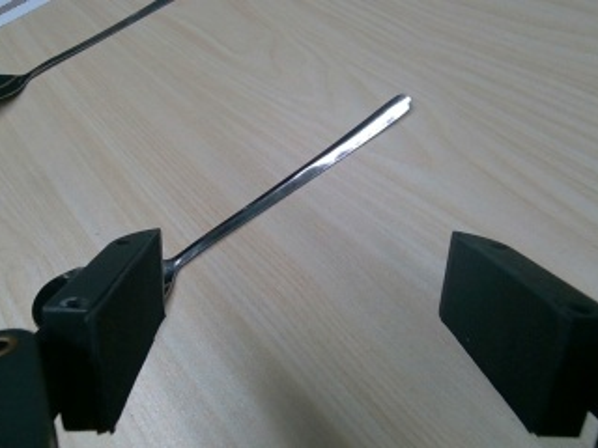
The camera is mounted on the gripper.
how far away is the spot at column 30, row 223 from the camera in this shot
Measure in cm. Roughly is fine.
around 18 cm

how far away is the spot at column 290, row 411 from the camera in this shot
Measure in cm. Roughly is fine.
around 14 cm

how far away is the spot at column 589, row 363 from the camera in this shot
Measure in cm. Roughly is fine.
around 7 cm

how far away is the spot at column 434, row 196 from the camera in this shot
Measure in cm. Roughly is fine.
around 17 cm

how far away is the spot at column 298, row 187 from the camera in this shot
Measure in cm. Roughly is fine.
around 18 cm

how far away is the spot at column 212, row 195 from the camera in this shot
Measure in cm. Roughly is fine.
around 18 cm

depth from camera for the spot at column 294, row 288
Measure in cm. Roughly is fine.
around 16 cm

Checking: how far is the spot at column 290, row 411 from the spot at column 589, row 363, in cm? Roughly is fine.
around 9 cm

